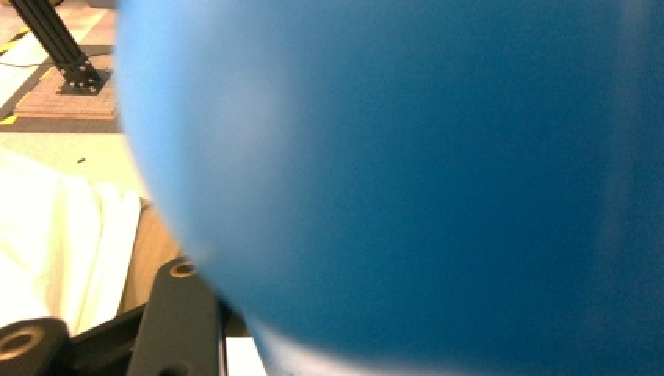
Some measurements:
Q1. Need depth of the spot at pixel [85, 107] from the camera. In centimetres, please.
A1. approximately 131.2 cm

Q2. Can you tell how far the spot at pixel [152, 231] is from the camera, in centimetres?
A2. approximately 36.6 cm

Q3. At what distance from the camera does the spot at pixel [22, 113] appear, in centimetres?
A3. approximately 128.2 cm

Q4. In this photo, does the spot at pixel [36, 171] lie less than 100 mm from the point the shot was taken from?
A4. nope

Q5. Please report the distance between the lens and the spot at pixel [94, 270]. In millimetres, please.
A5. approximately 301 mm

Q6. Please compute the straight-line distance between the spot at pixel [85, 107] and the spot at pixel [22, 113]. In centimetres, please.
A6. approximately 21.9 cm

